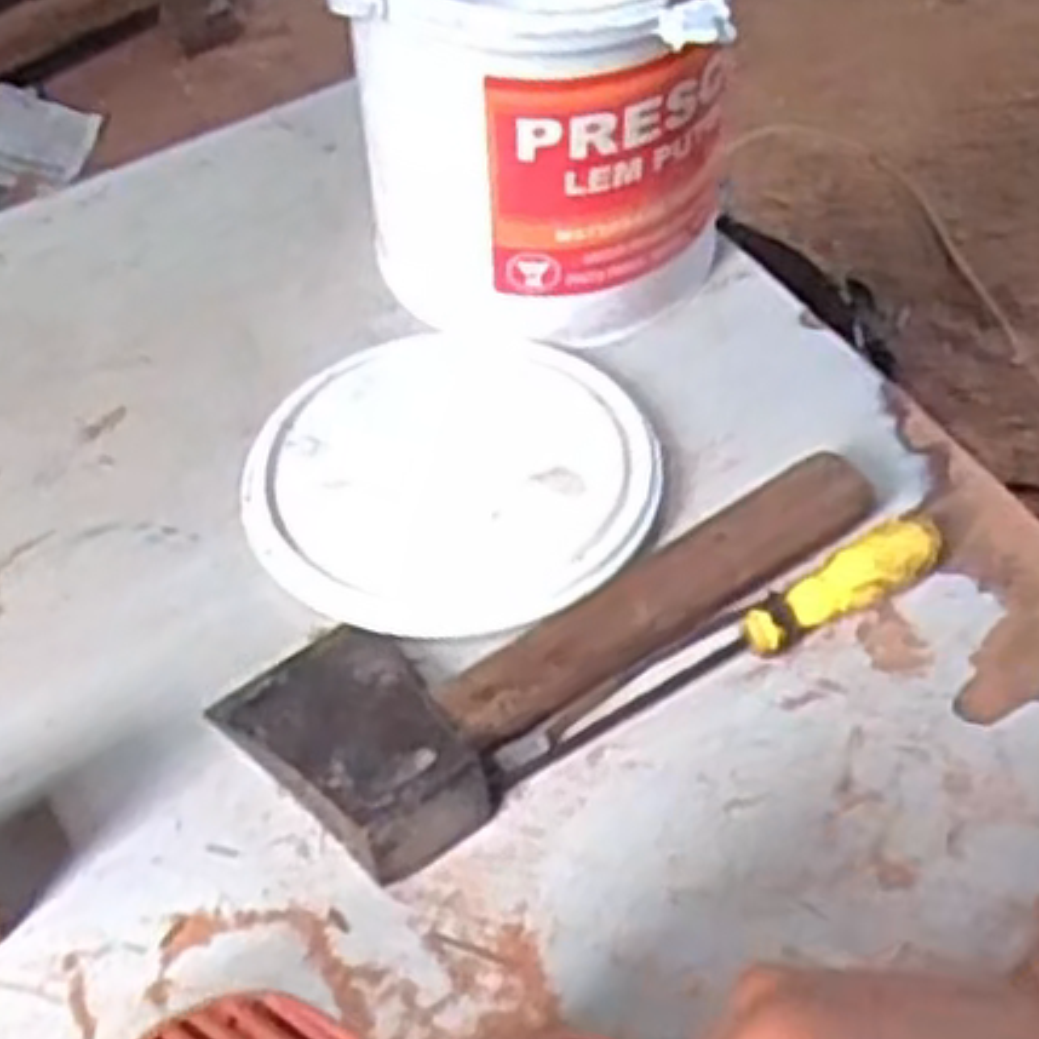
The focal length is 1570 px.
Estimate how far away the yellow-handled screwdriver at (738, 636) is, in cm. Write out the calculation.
Edge pixels: (491, 772), (939, 531)
Physical span parallel to the image plane ≈ 20.6 cm
Span in the image = √((939 - 491)² + (772 - 531)²) = 509 px
Distance = focal length × physical span / span in the image = 1570 × 20.6 / 509 = 63.5 cm
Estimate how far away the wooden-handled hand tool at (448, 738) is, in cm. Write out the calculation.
Edge pixels: (292, 800), (845, 456)
Physical span parallel to the image plane ≈ 26.5 cm
Span in the image = √((845 - 292)² + (800 - 456)²) = 651 px
Distance = focal length × physical span / span in the image = 1570 × 26.5 / 651 = 63.9 cm
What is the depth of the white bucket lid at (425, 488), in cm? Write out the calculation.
Edge pixels: (238, 493), (665, 493)
Physical span parallel to the image plane ≈ 18.8 cm
Span in the image = 665 - 238 = 427 px
Distance = focal length × physical span / span in the image = 1570 × 18.8 / 427 = 69.1 cm
